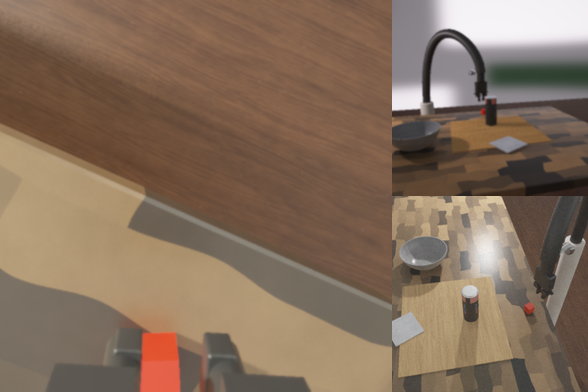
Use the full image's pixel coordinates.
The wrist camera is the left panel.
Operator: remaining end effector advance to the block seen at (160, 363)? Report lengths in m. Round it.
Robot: Around 0.04m to go.
